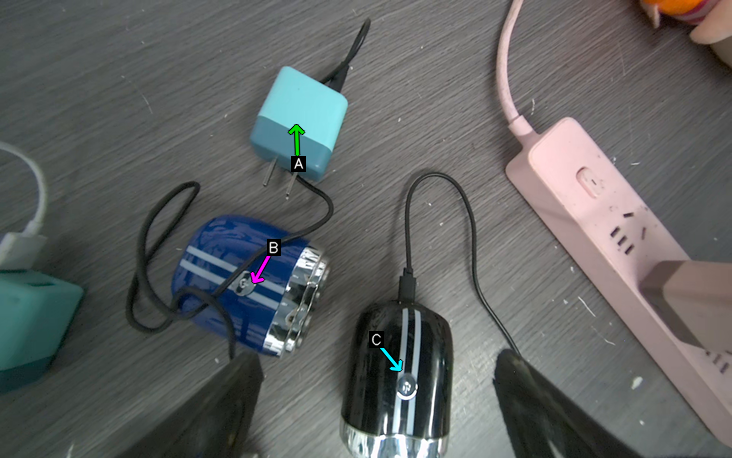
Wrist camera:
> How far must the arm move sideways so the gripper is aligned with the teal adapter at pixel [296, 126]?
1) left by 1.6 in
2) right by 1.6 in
1)
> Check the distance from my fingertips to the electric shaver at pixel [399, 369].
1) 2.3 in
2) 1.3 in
2)
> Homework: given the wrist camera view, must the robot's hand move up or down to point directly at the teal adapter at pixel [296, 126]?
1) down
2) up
2)
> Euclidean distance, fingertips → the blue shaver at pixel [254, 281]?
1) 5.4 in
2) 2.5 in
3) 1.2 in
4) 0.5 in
2)
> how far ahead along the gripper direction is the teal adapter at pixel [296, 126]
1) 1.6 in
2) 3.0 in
2)
